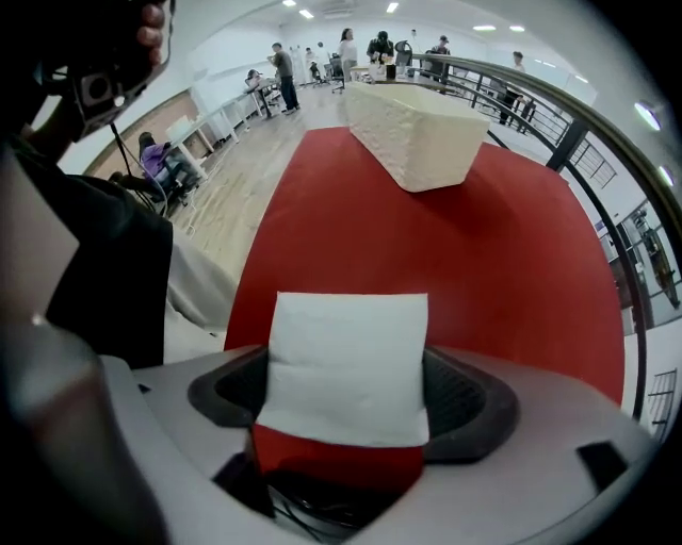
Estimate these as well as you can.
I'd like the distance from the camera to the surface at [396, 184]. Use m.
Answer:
0.205 m
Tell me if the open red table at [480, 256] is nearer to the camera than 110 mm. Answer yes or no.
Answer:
no
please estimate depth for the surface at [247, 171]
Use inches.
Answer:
65.9 in
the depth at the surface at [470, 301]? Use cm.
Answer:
13.4 cm
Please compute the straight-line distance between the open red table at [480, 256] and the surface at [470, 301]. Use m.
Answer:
0.058 m
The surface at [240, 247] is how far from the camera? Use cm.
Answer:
117.2 cm
